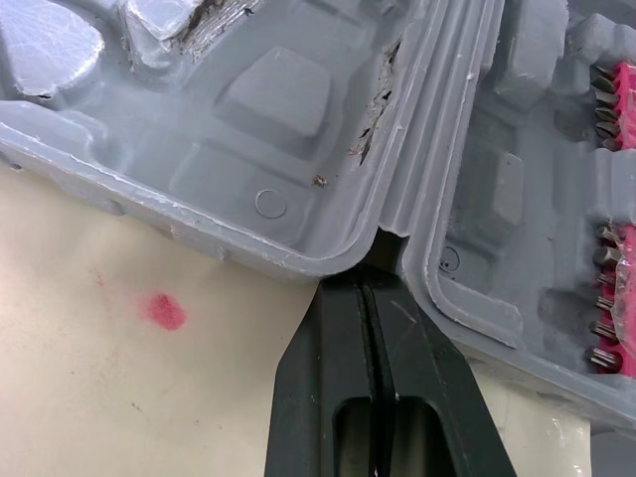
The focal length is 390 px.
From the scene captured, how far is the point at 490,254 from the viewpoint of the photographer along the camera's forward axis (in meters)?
0.111

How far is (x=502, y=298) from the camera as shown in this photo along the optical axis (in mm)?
107

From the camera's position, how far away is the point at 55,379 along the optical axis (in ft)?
0.261

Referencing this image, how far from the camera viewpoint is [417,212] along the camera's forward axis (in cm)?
8.9

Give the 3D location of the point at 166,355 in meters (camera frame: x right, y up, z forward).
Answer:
(-0.035, -0.025, 0.087)

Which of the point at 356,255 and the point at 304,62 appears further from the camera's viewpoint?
the point at 304,62

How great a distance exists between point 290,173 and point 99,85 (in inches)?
2.05

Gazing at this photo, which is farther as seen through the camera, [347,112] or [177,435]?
[347,112]

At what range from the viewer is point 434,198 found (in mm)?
91

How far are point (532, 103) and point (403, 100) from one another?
59 millimetres

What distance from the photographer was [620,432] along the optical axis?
104 millimetres

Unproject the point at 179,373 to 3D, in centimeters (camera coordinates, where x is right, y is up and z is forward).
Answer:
(-3.2, -2.9, 8.6)

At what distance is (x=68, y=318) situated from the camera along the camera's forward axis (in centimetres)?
8.4

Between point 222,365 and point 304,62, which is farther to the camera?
point 304,62

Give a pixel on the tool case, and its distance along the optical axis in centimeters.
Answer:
(279,110), 10.5 centimeters

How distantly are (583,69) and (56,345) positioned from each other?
0.638 ft

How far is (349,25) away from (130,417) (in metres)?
0.125

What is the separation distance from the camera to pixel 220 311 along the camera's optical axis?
93 mm
